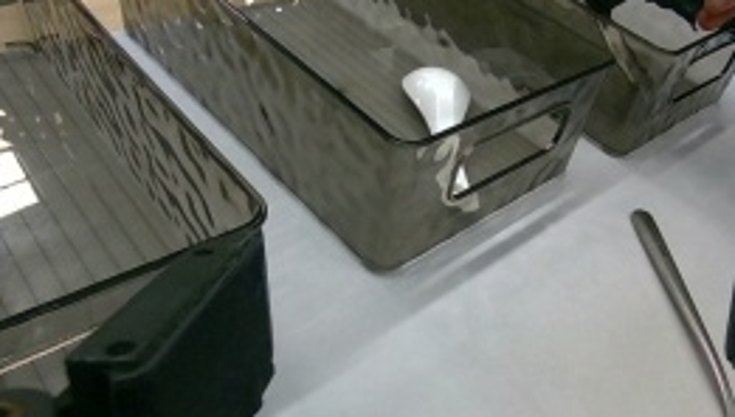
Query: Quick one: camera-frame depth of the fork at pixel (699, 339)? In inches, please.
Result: 10.5 in.
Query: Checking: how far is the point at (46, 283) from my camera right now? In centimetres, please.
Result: 25.9 cm.
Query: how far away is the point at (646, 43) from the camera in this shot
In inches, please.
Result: 12.9 in.
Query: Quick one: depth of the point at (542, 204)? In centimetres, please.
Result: 33.1 cm.
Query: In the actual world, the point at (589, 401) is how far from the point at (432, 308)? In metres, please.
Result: 0.078 m.
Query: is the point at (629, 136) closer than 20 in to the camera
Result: Yes.
